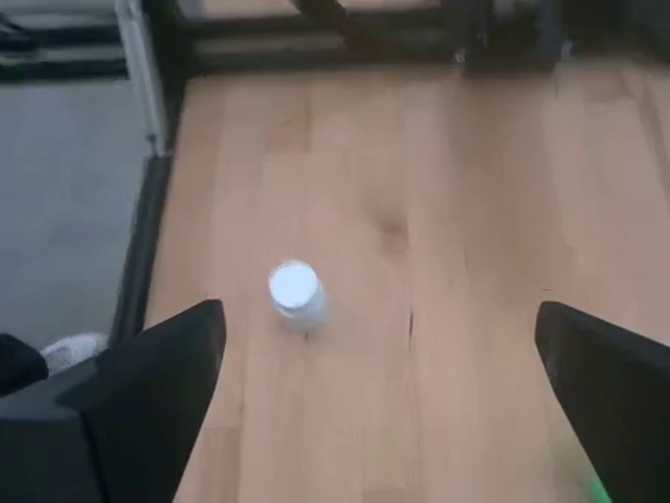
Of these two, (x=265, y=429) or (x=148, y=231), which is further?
(x=148, y=231)

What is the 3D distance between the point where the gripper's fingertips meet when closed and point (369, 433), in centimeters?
27.2

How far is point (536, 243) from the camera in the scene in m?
0.403

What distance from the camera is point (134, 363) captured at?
6.9 cm

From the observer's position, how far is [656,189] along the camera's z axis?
0.415 meters

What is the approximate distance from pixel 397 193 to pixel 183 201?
0.692ft

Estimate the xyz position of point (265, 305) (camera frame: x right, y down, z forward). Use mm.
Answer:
(-61, 47, 400)

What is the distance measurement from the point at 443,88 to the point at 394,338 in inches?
10.82

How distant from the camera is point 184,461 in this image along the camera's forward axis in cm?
8.7

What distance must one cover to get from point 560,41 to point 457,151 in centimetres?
16.6

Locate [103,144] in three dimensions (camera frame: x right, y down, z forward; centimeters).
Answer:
(-28.8, -13.4, 56.3)

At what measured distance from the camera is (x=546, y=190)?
1.388 feet

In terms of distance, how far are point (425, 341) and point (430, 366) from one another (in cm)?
2.1

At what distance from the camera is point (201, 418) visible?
0.094 metres

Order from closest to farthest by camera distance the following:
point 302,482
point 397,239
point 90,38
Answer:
point 302,482 < point 397,239 < point 90,38

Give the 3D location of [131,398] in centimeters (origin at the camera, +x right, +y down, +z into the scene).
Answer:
(-2.9, 2.1, 6.5)

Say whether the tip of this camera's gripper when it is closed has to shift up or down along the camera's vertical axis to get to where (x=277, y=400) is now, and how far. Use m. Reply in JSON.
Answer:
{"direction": "down", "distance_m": 0.102}

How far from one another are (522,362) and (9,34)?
2.158 feet

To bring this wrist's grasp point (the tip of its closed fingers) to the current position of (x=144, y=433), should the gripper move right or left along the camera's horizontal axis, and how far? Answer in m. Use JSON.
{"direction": "left", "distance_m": 0.040}

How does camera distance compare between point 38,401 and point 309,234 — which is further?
point 309,234

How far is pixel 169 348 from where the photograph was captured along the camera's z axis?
0.076 m

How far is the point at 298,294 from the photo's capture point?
0.328 m

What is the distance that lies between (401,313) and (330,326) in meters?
0.062

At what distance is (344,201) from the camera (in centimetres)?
43.5

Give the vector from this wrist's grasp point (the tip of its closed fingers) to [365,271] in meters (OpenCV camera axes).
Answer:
(0.016, 0.000, 0.296)

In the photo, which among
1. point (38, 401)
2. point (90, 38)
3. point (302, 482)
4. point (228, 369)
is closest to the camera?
point (38, 401)

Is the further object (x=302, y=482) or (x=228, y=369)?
(x=228, y=369)
